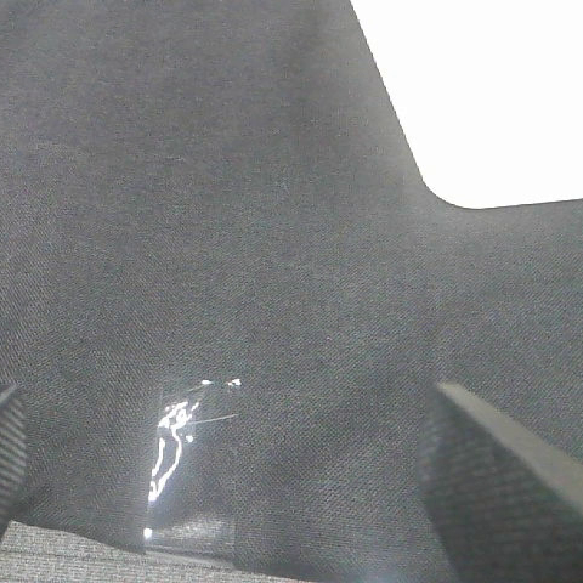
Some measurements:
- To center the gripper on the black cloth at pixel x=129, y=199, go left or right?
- From what I can see, left.
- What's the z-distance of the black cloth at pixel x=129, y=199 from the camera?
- Estimated at 42.5 cm.
